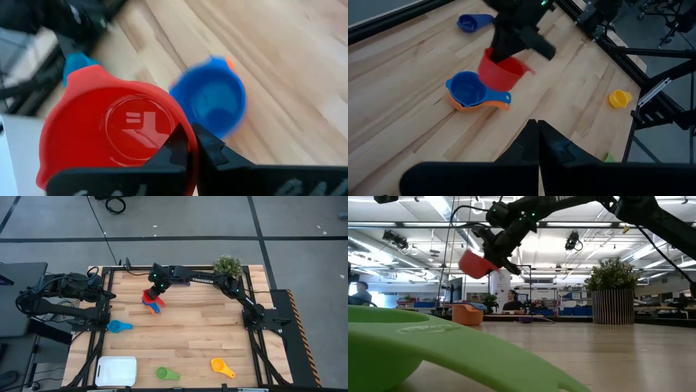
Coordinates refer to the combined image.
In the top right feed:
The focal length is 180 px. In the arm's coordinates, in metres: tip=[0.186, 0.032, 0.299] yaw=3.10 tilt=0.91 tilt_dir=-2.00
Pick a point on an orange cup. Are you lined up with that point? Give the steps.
Orange cup: pixel (488, 103)
Where the gripper would land if lowered straight down: (462, 172)
Error right in the image ≈ 0.025 m
Error up in the image ≈ 0.137 m
Image right, in the arm's axes = (cos(yaw), sin(yaw)) = (cos(3.10), sin(3.10)) = (-0.999, 0.042)
Image up, in the arm's axes = (-sin(yaw), cos(yaw)) = (-0.042, -0.999)
Move = error right · image right + error up · image up = 0.025 · (-0.999, 0.042) + 0.137 · (-0.042, -0.999) = (-0.031, -0.136) m
New position = tip + move = (0.186, 0.032) + (-0.031, -0.136) = (0.155, -0.104) m
Length of the move = √((-0.031)² + (-0.136)²) = 0.139 m
Lined up (within 0.02 m)? 0.139 ≥ 0.02, so no
